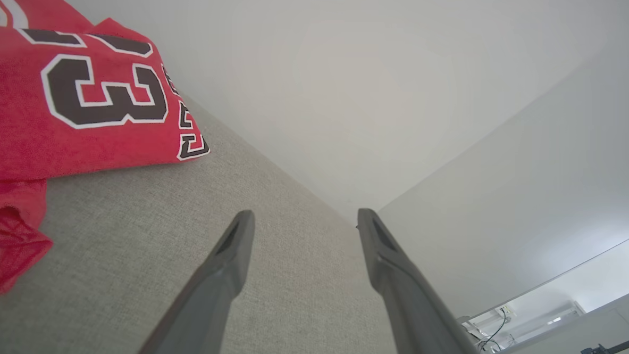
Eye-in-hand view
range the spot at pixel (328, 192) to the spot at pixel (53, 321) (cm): 65.9
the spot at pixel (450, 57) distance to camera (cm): 52.2
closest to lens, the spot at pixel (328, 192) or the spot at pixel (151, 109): spot at pixel (151, 109)
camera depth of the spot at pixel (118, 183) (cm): 19.5
